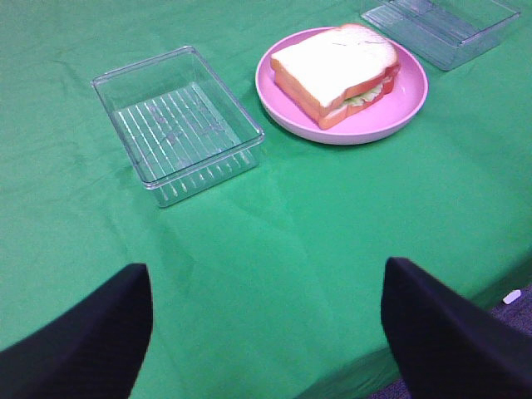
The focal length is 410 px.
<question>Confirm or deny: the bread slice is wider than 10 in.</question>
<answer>nope</answer>
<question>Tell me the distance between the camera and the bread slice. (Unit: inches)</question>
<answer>19.6 in</answer>
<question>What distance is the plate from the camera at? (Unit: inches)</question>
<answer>19.6 in</answer>
